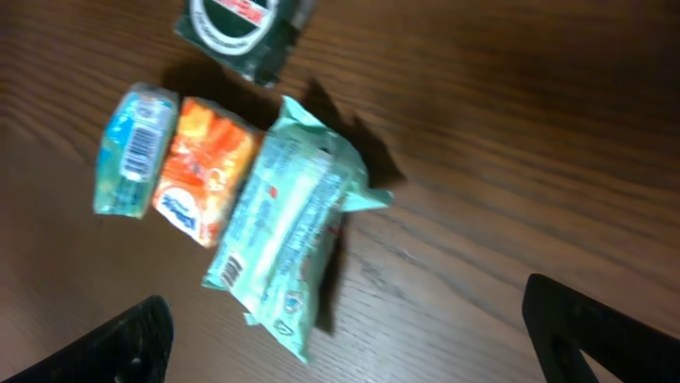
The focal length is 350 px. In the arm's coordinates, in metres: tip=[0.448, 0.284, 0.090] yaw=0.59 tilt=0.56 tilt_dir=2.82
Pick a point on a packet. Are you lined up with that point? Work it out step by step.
Packet: pixel (140, 128)
Going straight down, the gripper lands at: (402, 257)
Error right in the image: about -0.136 m
Error up in the image: about 0.070 m
Image right, in the arm's axes = (cos(yaw), sin(yaw)) = (cos(0.59), sin(0.59)) = (0.831, 0.556)
Image up, in the arm's axes = (-sin(yaw), cos(yaw)) = (-0.556, 0.831)
Move = error right * image right + error up * image up = -0.136 * (0.831, 0.556) + 0.070 * (-0.556, 0.831) = (-0.152, -0.017) m
Goal = tip + move = (0.448, 0.284) + (-0.152, -0.017) = (0.296, 0.267) m
Length of the move = sqrt((-0.152)^2 + (-0.017)^2) = 0.153 m
Lined up (within 0.02 m)? 0.153 >= 0.02, so no
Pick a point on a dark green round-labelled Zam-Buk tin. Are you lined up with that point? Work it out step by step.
Dark green round-labelled Zam-Buk tin: pixel (244, 31)
Going straight down, the gripper lands at: (402, 257)
Error right in the image: about -0.079 m
Error up in the image: about 0.121 m
Image right, in the arm's axes = (cos(yaw), sin(yaw)) = (cos(0.59), sin(0.59)) = (0.831, 0.556)
Image up, in the arm's axes = (-sin(yaw), cos(yaw)) = (-0.556, 0.831)
Move = error right * image right + error up * image up = -0.079 * (0.831, 0.556) + 0.121 * (-0.556, 0.831) = (-0.133, 0.057) m
Goal = tip + move = (0.448, 0.284) + (-0.133, 0.057) = (0.315, 0.341) m
Length of the move = sqrt((-0.133)^2 + 0.057^2) = 0.145 m
Lined up (within 0.02 m)? 0.145 >= 0.02, so no
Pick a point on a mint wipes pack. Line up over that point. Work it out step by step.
Mint wipes pack: pixel (305, 186)
Going straight down, the gripper lands at: (402, 257)
Error right in the image: about -0.040 m
Error up in the image: about 0.038 m
Image right, in the arm's axes = (cos(yaw), sin(yaw)) = (cos(0.59), sin(0.59)) = (0.831, 0.556)
Image up, in the arm's axes = (-sin(yaw), cos(yaw)) = (-0.556, 0.831)
Move = error right * image right + error up * image up = -0.040 * (0.831, 0.556) + 0.038 * (-0.556, 0.831) = (-0.054, 0.009) m
Goal = tip + move = (0.448, 0.284) + (-0.054, 0.009) = (0.394, 0.293) m
Length of the move = sqrt((-0.054)^2 + 0.009^2) = 0.055 m
Lined up already (within 0.02 m)? 0.055 >= 0.02, so no
